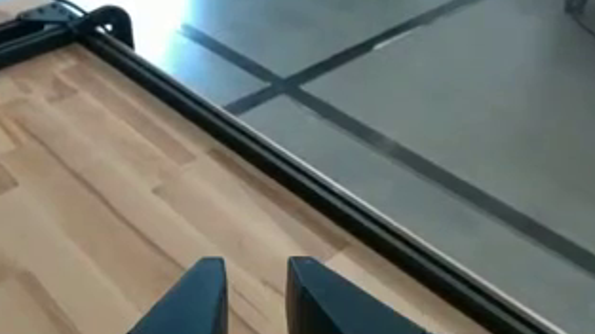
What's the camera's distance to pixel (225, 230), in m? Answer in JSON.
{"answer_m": 0.53}
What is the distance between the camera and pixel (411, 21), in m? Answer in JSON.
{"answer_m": 2.75}
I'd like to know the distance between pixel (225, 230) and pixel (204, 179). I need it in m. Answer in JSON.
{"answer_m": 0.07}
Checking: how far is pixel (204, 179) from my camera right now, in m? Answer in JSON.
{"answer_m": 0.58}
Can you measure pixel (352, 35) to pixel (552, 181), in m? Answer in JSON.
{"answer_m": 1.02}
